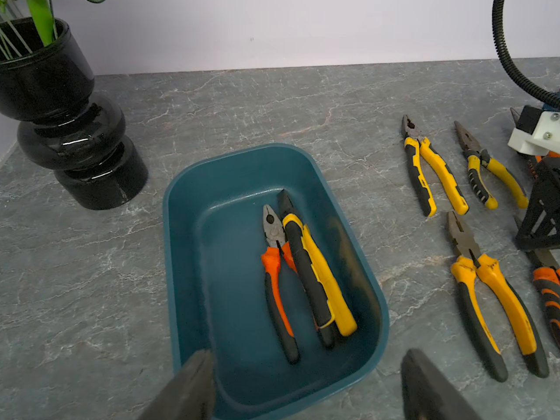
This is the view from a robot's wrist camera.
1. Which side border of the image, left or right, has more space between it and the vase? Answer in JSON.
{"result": "right"}
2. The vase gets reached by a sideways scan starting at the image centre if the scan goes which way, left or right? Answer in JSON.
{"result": "left"}
